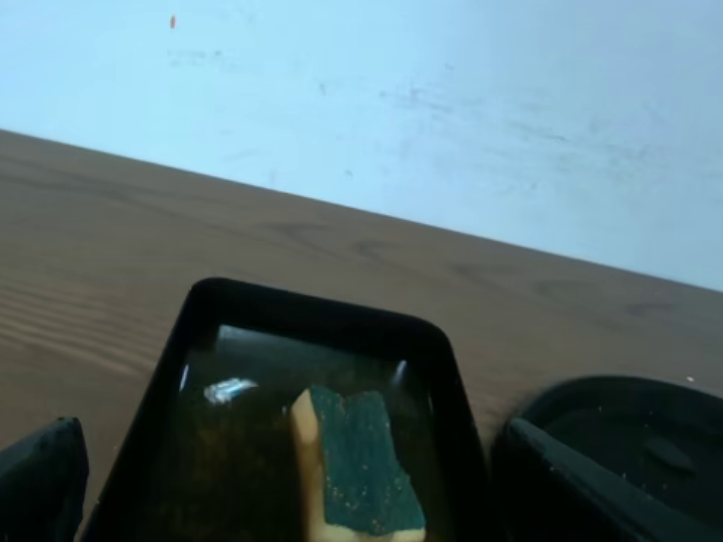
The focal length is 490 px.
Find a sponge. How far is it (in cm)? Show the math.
Pixel: (359, 502)
Opposite edges: (300, 471), (396, 460)
Size in pixels = √((396 - 300)² + (471 - 460)²) = 97 px
True size ≈ 5.1 cm
Depth = focal length · true size / size in pixels = 490 · 5.1 / 97 = 25.8 cm
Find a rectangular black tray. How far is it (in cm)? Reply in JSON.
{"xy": [202, 482], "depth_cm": 25.8}
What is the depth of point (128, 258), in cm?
42.6
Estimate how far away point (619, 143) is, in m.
0.543
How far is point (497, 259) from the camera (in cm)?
57.4
